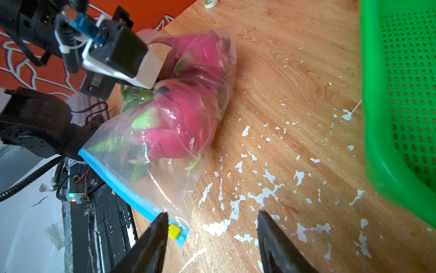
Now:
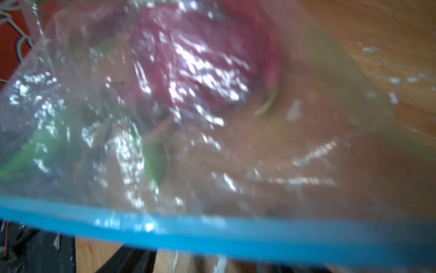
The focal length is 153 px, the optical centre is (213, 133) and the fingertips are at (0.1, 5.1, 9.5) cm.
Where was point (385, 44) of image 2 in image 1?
[290, 103]
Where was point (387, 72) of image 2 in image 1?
[286, 118]
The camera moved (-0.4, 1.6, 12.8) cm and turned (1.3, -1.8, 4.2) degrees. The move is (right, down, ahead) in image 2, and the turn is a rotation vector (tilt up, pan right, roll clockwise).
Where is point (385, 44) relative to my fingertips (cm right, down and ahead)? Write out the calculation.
Match in image 1: (290, 103)
Lens distortion: small
With the camera's turn undone = (290, 103) rotated by (-1.3, 1.8, -4.2) degrees = (293, 100)
Disparity in x = 293 - 385 = -92 px
Pixels from centre = 293 - 213 = 80 px
Depth = (focal length * move right - pixels from centre * move ahead) / disparity = (153 * (-0.4) - 80 * 12.8) / (-92) = (-61.2 - 1024) / (-92) = -1085.2 / (-92) = 11.8 cm
Right of the camera: about 13.4 cm
Down from the camera: about -6.4 cm
Offset = (right, down, depth) - fingertips = (13.4, -6.4, 11.8) - (0.1, 5.1, 9.5) = (13.3, -11.5, 2.3) cm
Would the fingertips close on that exact spot? no
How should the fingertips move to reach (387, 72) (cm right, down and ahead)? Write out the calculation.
Match in image 1: (286, 118)
Lens distortion: small
With the camera's turn undone = (286, 118) rotated by (-1.3, 1.8, -4.2) degrees = (291, 116)
Disparity in x = 291 - 387 = -96 px
Pixels from centre = 291 - 213 = 78 px
Depth = (focal length * move right - pixels from centre * move ahead) / disparity = (153 * (-0.4) - 78 * 12.8) / (-96) = (-61.2 - 998.4) / (-96) = -1059.6 / (-96) = 11.0 cm
Right of the camera: about 12.6 cm
Down from the camera: about -4.1 cm
Offset = (right, down, depth) - fingertips = (12.6, -4.1, 11.0) - (0.1, 5.1, 9.5) = (12.5, -9.2, 1.5) cm
Would the fingertips close on that exact spot? no
